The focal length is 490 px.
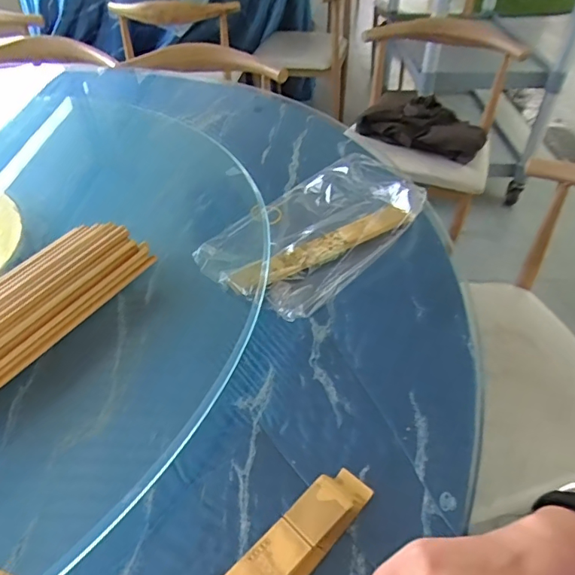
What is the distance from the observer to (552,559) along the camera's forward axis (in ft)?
0.897

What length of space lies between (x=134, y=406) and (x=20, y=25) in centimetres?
179.8

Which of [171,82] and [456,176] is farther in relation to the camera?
[456,176]

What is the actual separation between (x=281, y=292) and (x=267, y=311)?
2.7 cm

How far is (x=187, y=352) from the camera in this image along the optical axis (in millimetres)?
499

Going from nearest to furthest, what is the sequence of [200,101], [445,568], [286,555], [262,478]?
[445,568] < [286,555] < [262,478] < [200,101]

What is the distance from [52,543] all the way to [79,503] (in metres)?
0.033

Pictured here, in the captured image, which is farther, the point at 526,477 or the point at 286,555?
the point at 526,477

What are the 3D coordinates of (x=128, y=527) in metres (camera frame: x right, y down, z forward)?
(-0.122, 0.184, 0.373)

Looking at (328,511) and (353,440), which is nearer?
(328,511)

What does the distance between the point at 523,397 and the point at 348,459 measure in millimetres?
556

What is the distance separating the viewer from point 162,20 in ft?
5.895

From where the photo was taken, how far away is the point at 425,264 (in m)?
0.595

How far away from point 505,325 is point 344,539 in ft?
2.269

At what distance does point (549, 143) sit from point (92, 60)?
6.328 ft

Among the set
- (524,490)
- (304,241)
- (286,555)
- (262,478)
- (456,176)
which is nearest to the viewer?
(286,555)

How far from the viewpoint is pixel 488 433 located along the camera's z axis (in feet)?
2.558

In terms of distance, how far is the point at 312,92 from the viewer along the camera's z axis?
8.362 feet

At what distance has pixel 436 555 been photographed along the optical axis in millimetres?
263

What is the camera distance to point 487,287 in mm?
998

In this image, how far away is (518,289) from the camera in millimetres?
1016

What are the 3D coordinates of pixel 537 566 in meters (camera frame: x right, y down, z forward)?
(0.138, 0.154, 0.269)

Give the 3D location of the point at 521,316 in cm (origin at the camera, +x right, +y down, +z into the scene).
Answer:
(45.9, 5.7, 95.5)
